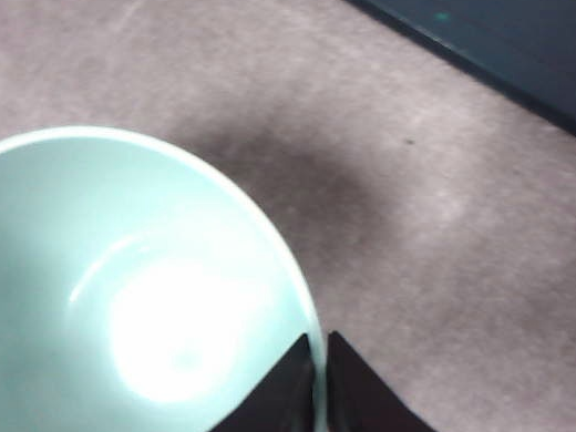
Q1. Tell me the distance from the viewpoint to point column 300, row 253. (Unit: cm)
A1. around 16.5 centimeters

Q2. Determine whether the tray at pixel column 530, row 21 is positioned at a distance of less than 8 centimeters from the camera. (Y/N)
A2. N

Q3. How far is the tray at pixel column 530, row 21 from the teal bowl at pixel column 122, row 320, in cm?
A3. around 16.5 centimeters

Q4. What's the distance between point column 471, row 135 and point column 371, row 295, in cm?
A4. around 6.0 centimeters

Q5. is the camera less than 26 centimeters away from the teal bowl at pixel column 122, row 320
(Y/N)
A5. Y

Q6. Depth reading at point column 471, row 135, in cm?
A6. around 15.7 centimeters

Q7. I'm wondering how far point column 476, row 366 is from point column 300, row 253. (Unit: cm)
A7. around 6.6 centimeters

Q8. Is point column 371, row 295 less than 6.6 centimeters out from the lens? (Y/N)
A8. N

